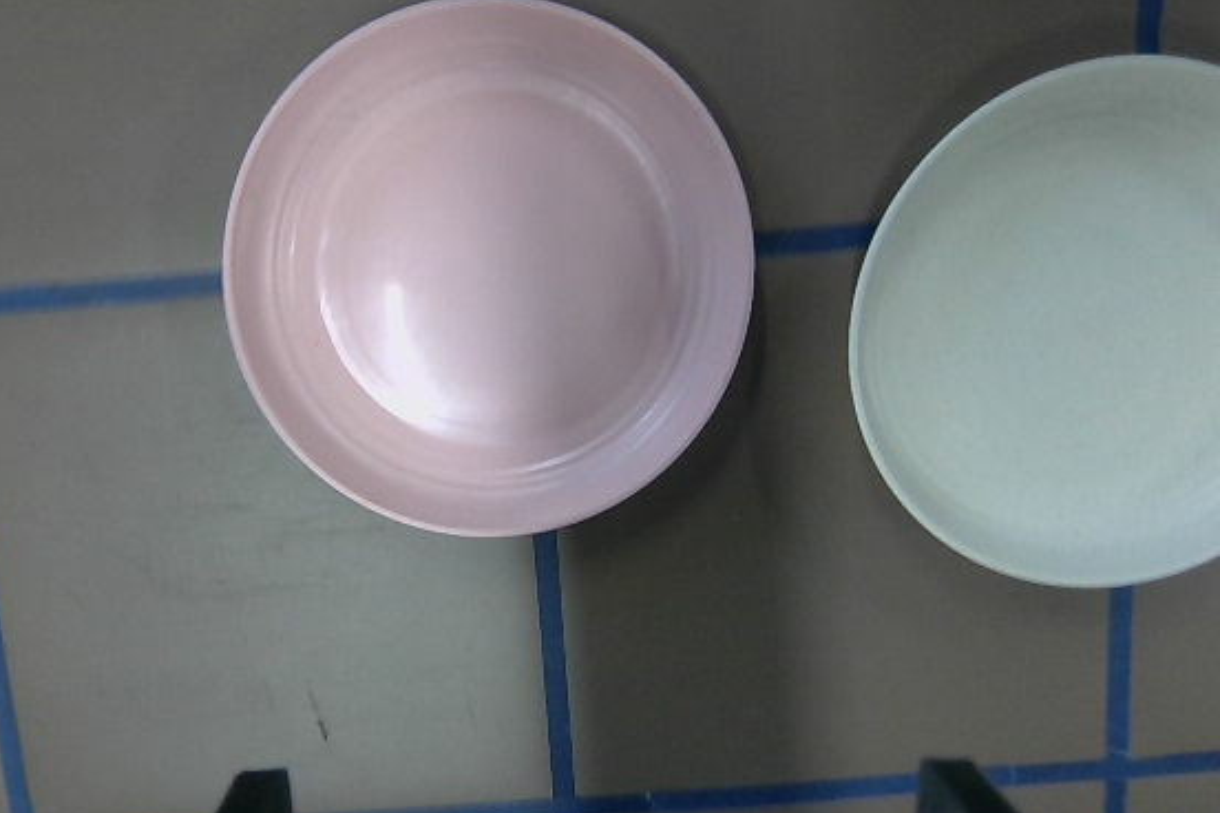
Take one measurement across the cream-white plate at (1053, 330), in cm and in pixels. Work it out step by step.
Actual size: about 18.9 cm
Edges: (1034, 78), (1034, 582)
Apparent size = 582 - 78 = 504 px
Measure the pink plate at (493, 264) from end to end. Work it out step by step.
Actual size: about 21.0 cm
Edges: (423, 529), (555, 2)
Apparent size = sqrt((555 - 423)^2 + (529 - 2)^2) = 543 px
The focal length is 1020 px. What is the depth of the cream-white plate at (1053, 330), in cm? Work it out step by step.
Depth = focal length * actual size / apparent size = 1020 * 18.9 / 504 = 38.2 cm
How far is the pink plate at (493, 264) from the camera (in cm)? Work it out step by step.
Depth = focal length * actual size / apparent size = 1020 * 21.0 / 543 = 39.4 cm
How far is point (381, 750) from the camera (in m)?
0.45
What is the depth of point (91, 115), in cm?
39.8
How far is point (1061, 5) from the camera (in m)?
0.38
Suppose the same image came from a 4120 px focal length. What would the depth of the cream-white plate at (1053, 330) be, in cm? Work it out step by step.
Depth = focal length * actual size / apparent size = 4120 * 18.9 / 504 = 154.5 cm
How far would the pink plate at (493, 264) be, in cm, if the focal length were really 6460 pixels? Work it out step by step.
Depth = focal length * actual size / apparent size = 6460 * 21.0 / 543 = 249.8 cm
